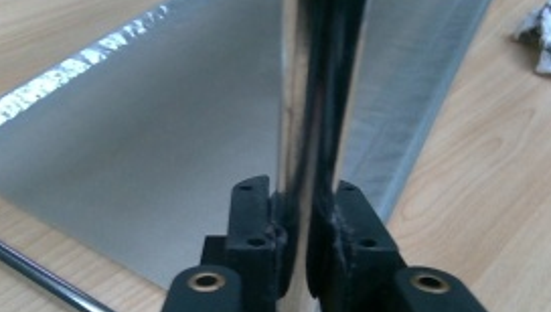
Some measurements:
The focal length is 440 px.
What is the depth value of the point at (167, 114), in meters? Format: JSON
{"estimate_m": 0.299}

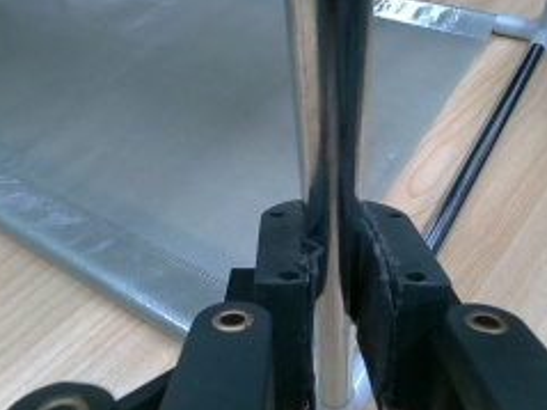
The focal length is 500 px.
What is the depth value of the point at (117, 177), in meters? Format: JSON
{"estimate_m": 0.248}

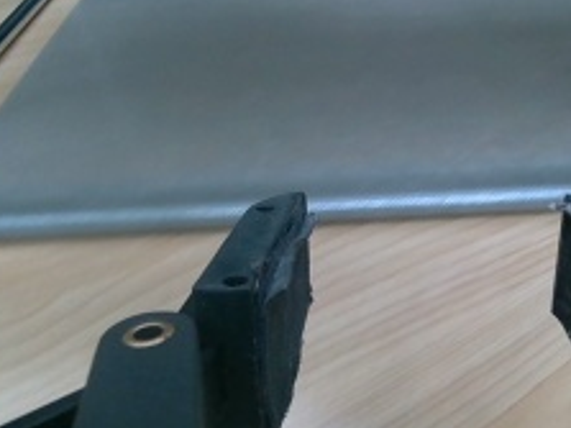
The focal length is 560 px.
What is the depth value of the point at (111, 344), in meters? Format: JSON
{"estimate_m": 0.071}

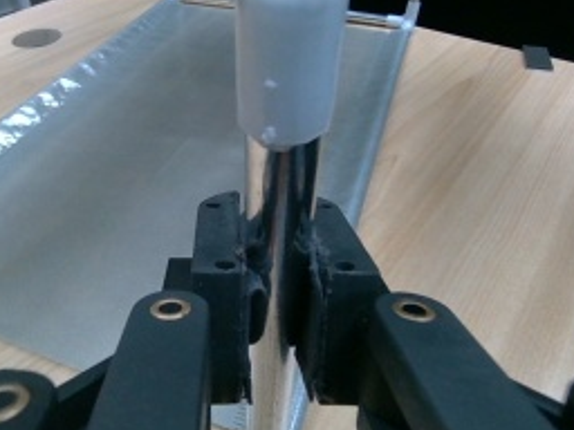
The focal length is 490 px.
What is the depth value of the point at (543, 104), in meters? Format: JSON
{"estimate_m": 0.410}

